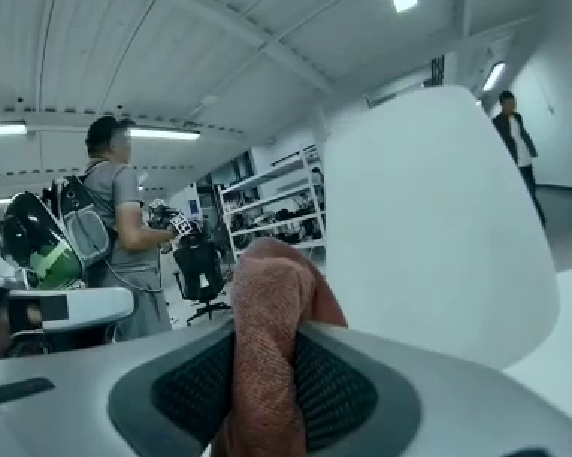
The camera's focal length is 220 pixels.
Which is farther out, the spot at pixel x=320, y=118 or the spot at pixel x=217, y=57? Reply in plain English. Probably the spot at pixel x=320, y=118.
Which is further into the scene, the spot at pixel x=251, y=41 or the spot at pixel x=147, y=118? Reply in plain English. Farther: the spot at pixel x=147, y=118
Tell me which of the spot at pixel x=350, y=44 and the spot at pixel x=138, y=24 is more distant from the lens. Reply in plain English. The more distant is the spot at pixel x=350, y=44.
